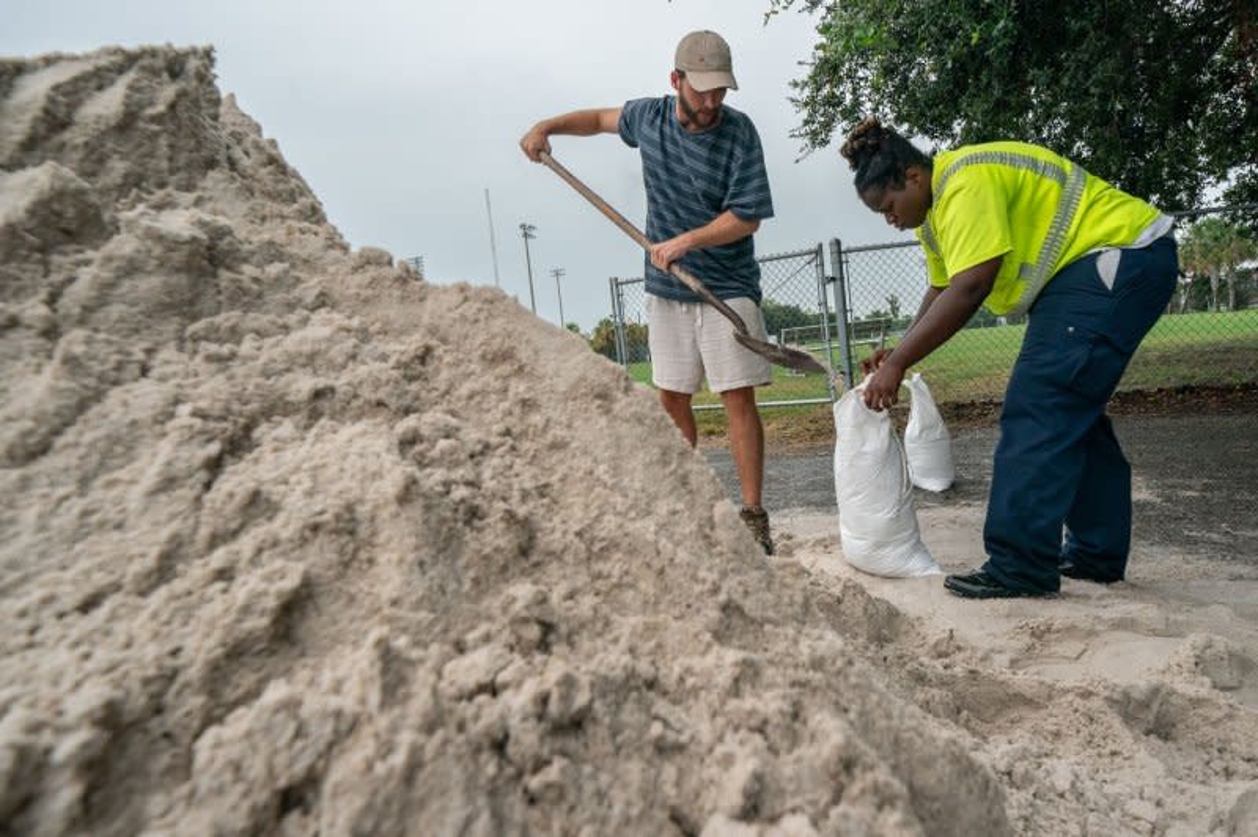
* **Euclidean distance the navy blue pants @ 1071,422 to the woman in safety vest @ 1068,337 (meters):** 0.25
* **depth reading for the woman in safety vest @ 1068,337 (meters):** 2.75
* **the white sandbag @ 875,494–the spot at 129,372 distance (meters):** 2.27
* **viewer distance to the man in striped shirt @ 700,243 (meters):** 3.14
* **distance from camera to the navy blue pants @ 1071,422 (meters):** 2.79
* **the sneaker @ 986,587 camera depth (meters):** 2.86
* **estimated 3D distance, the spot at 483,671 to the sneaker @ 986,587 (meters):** 1.99
